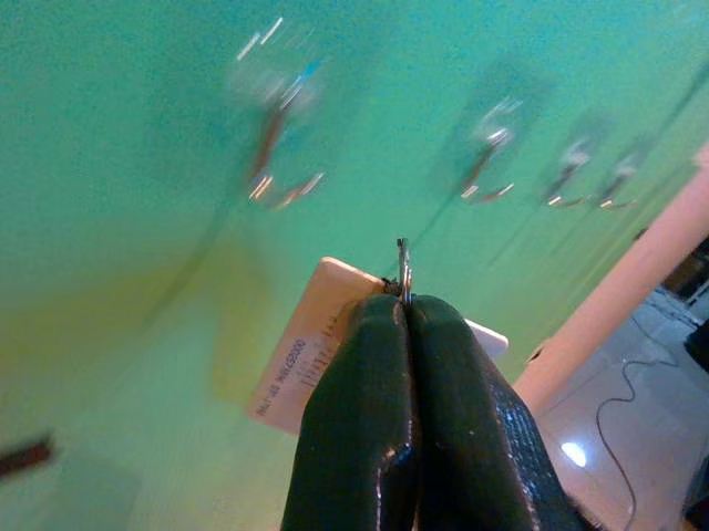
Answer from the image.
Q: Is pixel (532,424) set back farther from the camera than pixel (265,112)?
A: No.
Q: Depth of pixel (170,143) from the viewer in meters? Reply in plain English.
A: Maybe 0.101 meters.
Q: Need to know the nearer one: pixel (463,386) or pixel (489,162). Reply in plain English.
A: Looks like pixel (463,386).
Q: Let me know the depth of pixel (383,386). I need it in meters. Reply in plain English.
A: I'd estimate 0.065 meters.
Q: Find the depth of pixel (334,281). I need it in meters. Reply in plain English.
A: Estimated at 0.117 meters.
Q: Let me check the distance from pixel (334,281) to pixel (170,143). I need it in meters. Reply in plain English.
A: They're about 0.050 meters apart.
